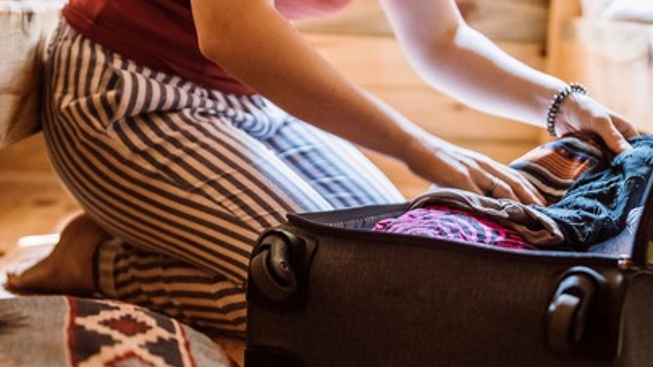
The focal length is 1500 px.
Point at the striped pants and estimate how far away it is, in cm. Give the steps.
Position in the image: (185, 178)
Endpoints: (46, 110), (398, 201)
Size in pixels = sqrt((398 - 46)^2 + (201 - 110)^2) = 364 px
Real size ≈ 43.0 cm
Distance from the camera = focal length * real size / size in pixels = 1500 * 43.0 / 364 = 177.2 cm
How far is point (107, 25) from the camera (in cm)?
181.3
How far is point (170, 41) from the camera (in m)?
1.804
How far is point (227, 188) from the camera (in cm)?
173.3
